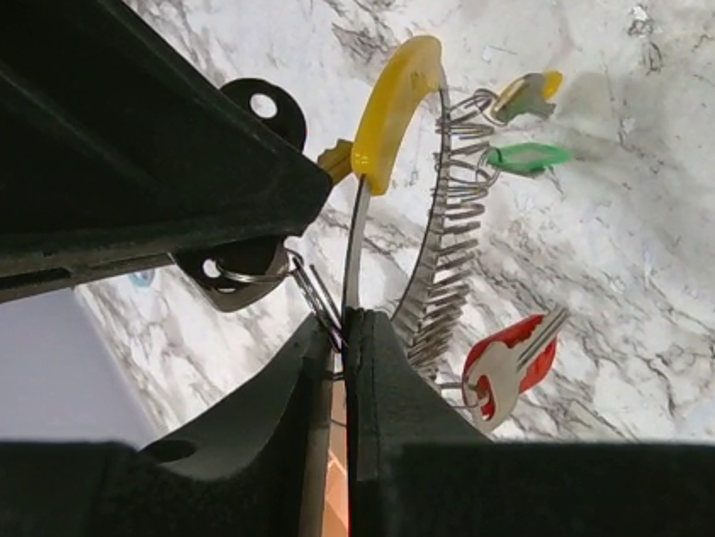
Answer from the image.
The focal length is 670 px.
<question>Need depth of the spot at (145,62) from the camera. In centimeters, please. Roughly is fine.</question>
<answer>That's 12 cm.</answer>
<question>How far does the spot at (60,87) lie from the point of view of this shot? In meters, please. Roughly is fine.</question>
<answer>0.12 m or so.</answer>
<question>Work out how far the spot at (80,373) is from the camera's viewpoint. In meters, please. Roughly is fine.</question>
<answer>Around 0.79 m.</answer>
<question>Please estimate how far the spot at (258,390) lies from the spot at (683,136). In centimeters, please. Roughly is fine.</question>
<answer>That's roughly 24 cm.</answer>
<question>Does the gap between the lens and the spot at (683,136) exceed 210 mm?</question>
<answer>Yes.</answer>
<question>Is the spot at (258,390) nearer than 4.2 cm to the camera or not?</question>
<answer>No.</answer>
